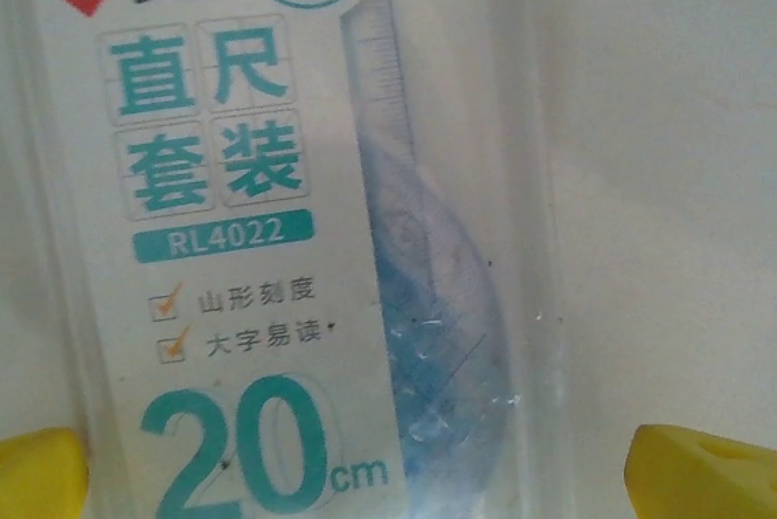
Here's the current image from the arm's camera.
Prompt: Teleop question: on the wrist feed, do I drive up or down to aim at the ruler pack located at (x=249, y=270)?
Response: Up

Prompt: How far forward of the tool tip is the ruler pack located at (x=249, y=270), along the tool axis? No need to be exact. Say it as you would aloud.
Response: Two centimetres

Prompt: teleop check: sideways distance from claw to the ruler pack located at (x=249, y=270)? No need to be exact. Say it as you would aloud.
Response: Left: two centimetres

